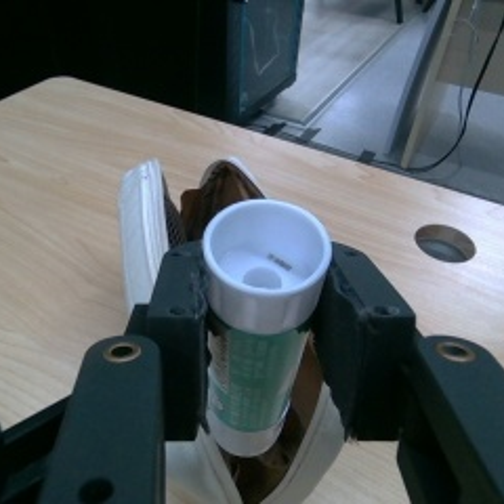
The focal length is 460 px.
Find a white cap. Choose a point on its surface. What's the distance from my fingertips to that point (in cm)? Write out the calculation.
Where the fingertips would meet: at (259, 278), depth ~ 11.2 cm
White cap: at (265, 238), depth ~ 10.2 cm
Ahead = object depth - fingertip depth = 10.2 - 11.2 = -1.0 cm
Right of the fingertips ~ 0.1 cm
Down from the fingertips ~ -1.0 cm
Distance = sqrt(ahead**2 + right**2 + down**2) = sqrt((-1.0)**2 + 0.1**2 + (-1.0)**2) = 1.4 cm
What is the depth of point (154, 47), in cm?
143.7
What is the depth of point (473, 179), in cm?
155.6
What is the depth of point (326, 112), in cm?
195.1
